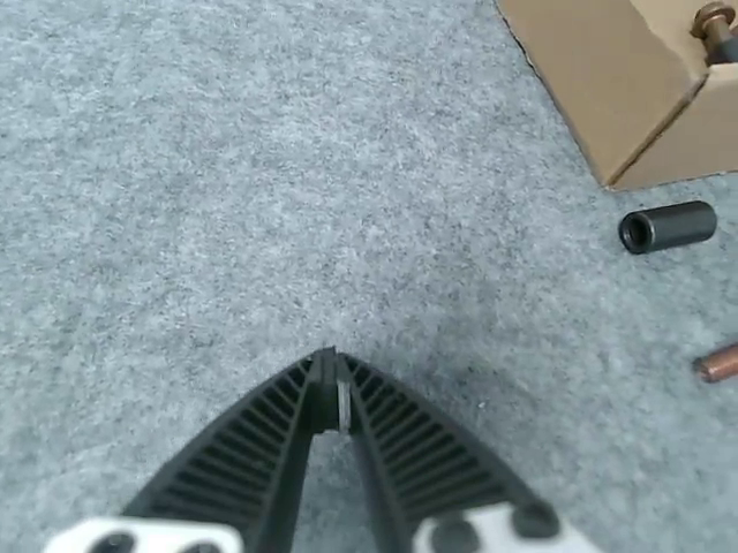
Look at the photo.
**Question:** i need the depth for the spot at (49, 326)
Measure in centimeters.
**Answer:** 17.3

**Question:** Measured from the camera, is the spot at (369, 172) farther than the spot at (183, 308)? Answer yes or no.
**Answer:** yes

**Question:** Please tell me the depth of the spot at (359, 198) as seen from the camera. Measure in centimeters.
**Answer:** 21.5

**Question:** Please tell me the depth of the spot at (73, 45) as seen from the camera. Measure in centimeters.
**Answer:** 22.8

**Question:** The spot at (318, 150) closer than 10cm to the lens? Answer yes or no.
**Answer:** no

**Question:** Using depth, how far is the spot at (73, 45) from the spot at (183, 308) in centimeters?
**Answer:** 13.7

